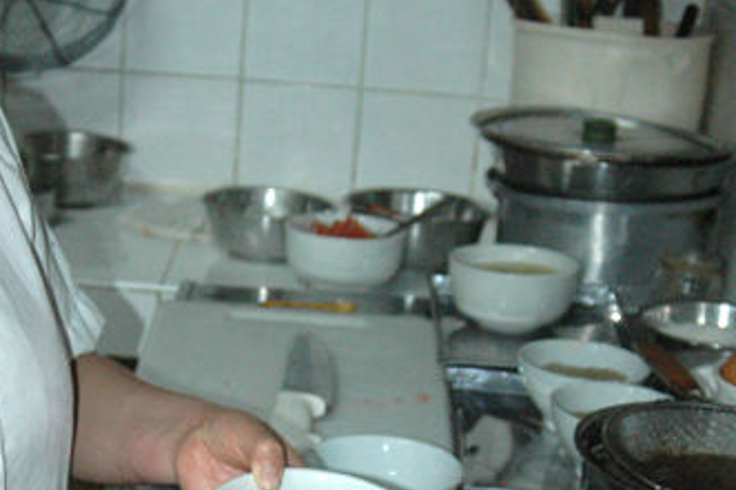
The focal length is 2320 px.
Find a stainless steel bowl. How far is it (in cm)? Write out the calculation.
Location: (431, 227)
Endpoints: (346, 196), (477, 238)
Size in the image = sqrt((477 - 346)^2 + (238 - 196)^2) = 138 px
Physical size: about 15.1 cm
Depth = focal length * physical size / size in the image = 2320 * 15.1 / 138 = 253.9 cm
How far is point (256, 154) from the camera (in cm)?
275.6
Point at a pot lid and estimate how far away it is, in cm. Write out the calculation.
Location: (597, 138)
Endpoints: (475, 123), (728, 154)
Size in the image = sqrt((728 - 475)^2 + (154 - 123)^2) = 255 px
Physical size: about 25.8 cm
Depth = focal length * physical size / size in the image = 2320 * 25.8 / 255 = 234.7 cm
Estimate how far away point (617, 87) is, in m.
2.431
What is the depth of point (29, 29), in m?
2.653
